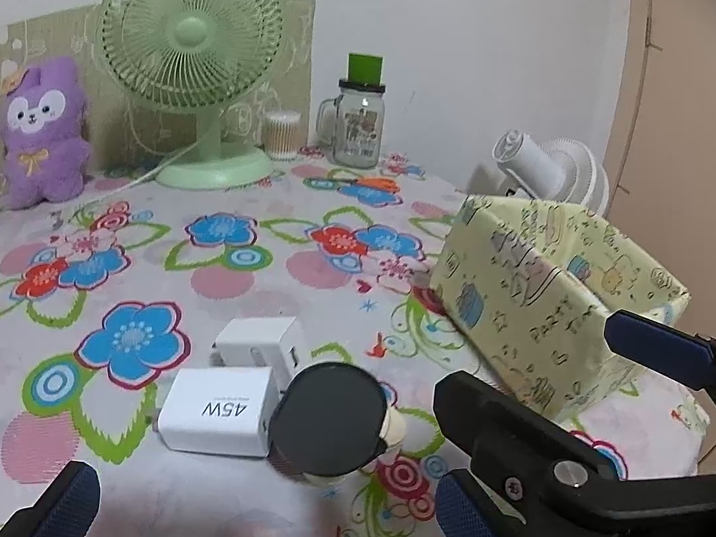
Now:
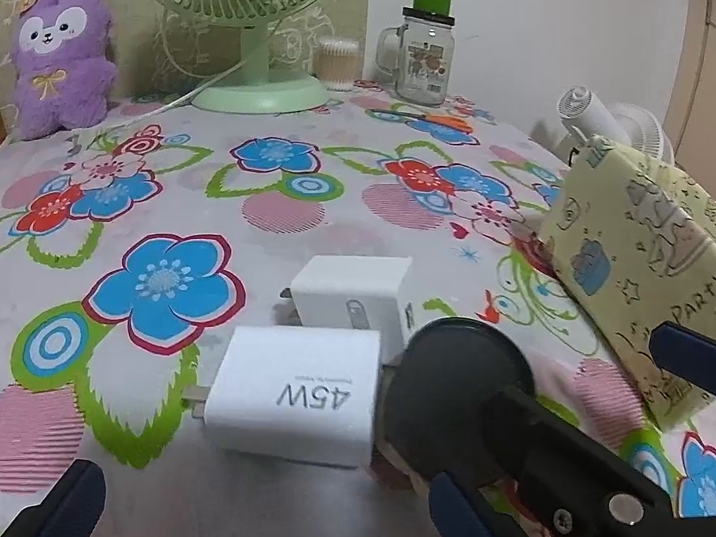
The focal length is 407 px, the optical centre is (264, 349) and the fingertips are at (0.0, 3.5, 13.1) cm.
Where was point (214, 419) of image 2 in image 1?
[164, 428]
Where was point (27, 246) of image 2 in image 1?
[26, 309]
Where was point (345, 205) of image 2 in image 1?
[271, 272]
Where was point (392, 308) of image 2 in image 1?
[278, 352]
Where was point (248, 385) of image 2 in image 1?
[184, 404]
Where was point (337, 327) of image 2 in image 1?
[245, 365]
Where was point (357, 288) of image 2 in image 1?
[256, 340]
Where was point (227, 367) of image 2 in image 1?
[172, 394]
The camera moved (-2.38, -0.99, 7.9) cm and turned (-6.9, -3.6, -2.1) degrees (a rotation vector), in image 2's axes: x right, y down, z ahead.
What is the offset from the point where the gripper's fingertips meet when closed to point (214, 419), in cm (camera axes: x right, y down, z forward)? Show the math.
In image 1: (164, 428)
Lens distortion: small
With the camera's turn undone = (164, 428) rotated by (6.9, 3.6, 2.1) degrees = (190, 374)
Parallax in y = 374 - 419 = -45 px
Pixels from centre = 374 - 349 = 25 px
Depth = (focal length * move down - pixels from centre * move ahead) / parallax = (407 * (-0.99) - 25 * 7.9) / (-45) = (-402.93 - 197.5) / (-45) = -600.43 / (-45) = 13.3 cm
Right of the camera = (x - centre x) * depth / focal length = (214 - 264) * 13.3 / 407 = -1.6 cm
Down from the camera = (y - centre y) * depth / focal length = (419 - 349) * 13.3 / 407 = 2.3 cm
From the fingertips = (right, down, depth) - fingertips = (-1.6, 2.3, 13.3) - (0.0, 3.5, 13.1) = (-1.6, -1.2, 0.2) cm
Between the fingers? maybe
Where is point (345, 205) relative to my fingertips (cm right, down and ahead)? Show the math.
In image 1: (271, 272)
Lens distortion: too large to triangulate
Depth ~ 26.3 cm
Right of the camera ~ 5.5 cm
Down from the camera ~ -9.9 cm
From the fingertips = (right, down, depth) - fingertips = (5.5, -9.9, 26.3) - (0.0, 3.5, 13.1) = (5.5, -13.4, 13.2) cm
Between the fingers? no
